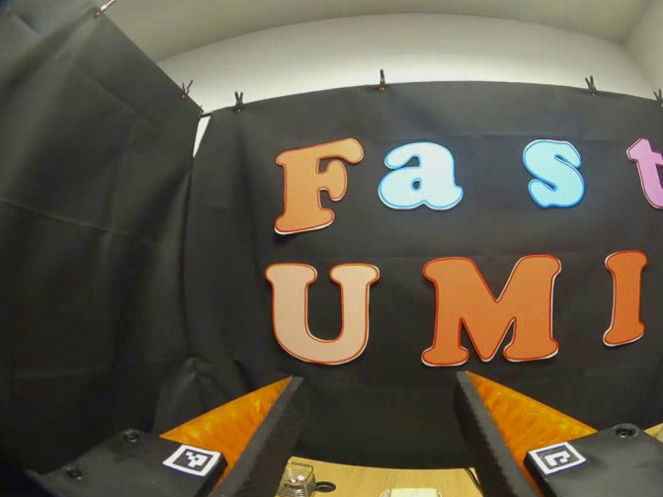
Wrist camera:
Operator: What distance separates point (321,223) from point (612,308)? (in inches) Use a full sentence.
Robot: distance from point (321,223) to point (612,308) is roughly 27.8 inches
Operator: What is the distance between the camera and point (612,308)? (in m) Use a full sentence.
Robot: Point (612,308) has a depth from the camera of 0.460 metres.
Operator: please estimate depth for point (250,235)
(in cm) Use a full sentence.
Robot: Point (250,235) sits 78.0 centimetres from the camera.
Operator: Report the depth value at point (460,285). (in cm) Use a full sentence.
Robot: Point (460,285) is at a depth of 58.4 centimetres.
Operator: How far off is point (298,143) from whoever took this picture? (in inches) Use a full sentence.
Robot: From where the picture was taken, point (298,143) is about 30.7 inches away.
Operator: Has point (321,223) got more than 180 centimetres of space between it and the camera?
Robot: No
